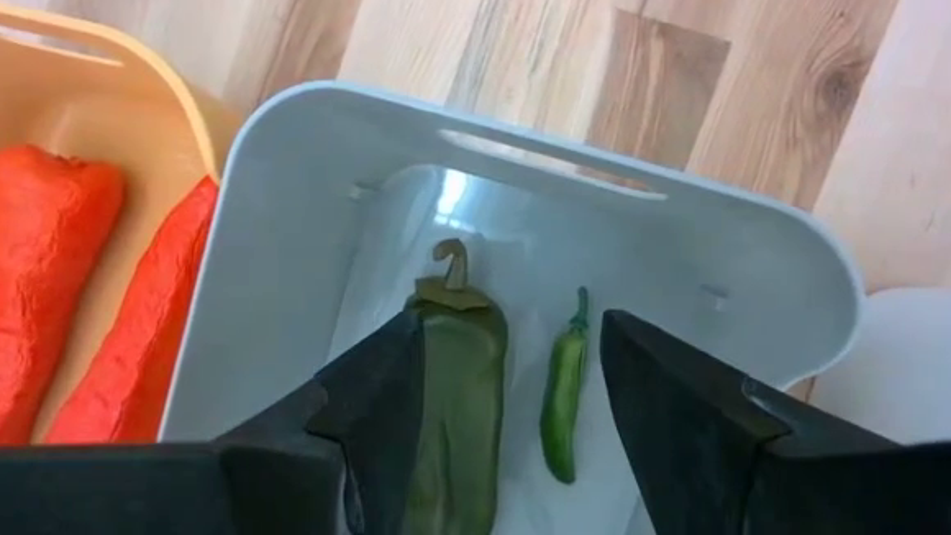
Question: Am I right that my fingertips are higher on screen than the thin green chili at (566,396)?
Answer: Yes.

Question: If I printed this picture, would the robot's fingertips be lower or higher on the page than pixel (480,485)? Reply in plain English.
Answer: In the picture, the robot's fingertips appear higher than pixel (480,485).

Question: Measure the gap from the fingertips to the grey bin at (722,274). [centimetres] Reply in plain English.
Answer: The grey bin at (722,274) is located 8.3 centimetres from the end effector's fingertips.

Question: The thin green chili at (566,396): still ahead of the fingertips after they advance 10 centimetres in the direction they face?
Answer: No

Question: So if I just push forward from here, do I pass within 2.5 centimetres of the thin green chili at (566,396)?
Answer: No

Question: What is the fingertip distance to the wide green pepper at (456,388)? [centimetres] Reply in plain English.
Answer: The distance from the fingertips to the wide green pepper at (456,388) is 6.4 centimetres.

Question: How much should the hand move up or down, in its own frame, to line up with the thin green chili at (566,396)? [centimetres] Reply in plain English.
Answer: The up/down offset of the thin green chili at (566,396) from the tool axis, in gripper coordinates, is 5.6 centimetres down.

